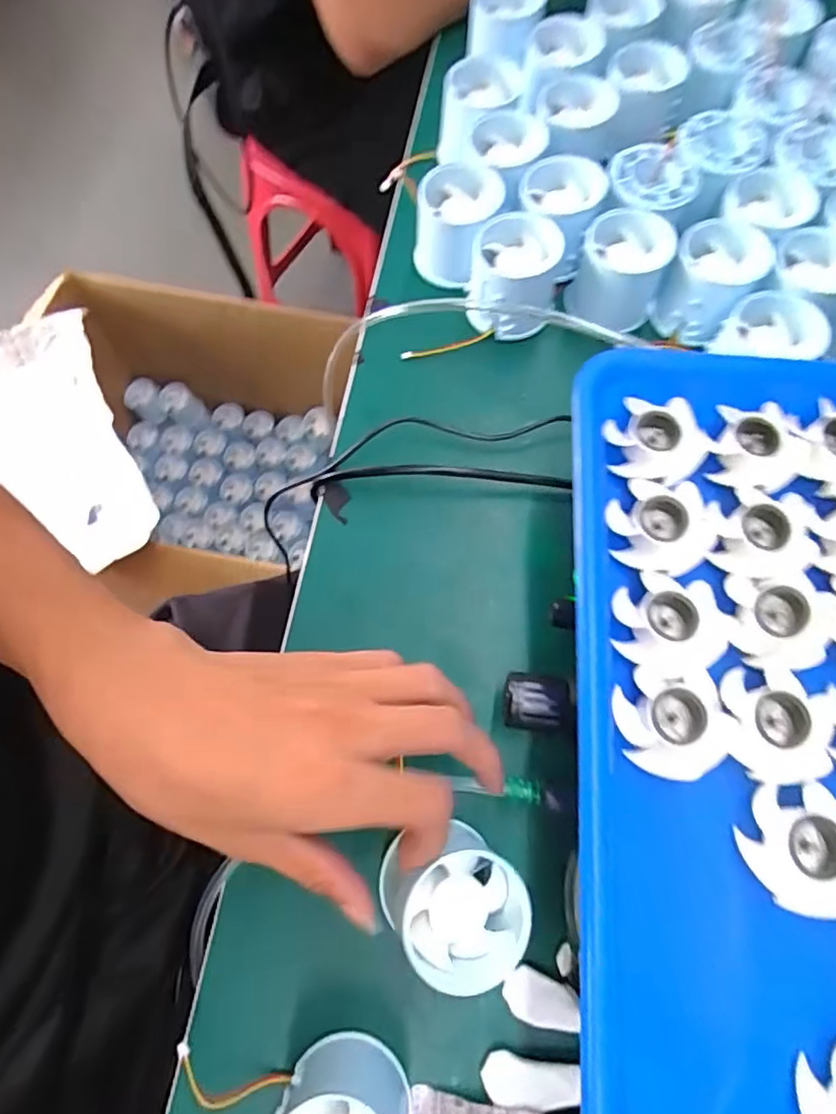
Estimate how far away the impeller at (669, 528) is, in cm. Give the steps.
Edge pixels: (604, 518), (721, 518)
True size ≈ 5.2 cm
Size in pixels = 721 − 604 = 117 px
Focal length ≈ 600 px
Distance = focal length × true size / size in pixels = 600 × 5.2 / 117 = 26.7 cm
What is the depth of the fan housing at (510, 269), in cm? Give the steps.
Edge pixels: (517, 211), (517, 341)
True size ≈ 8.2 cm
Size in pixels = 341 − 211 = 130 px
Distance = focal length × true size / size in pixels = 600 × 8.2 / 130 = 37.8 cm
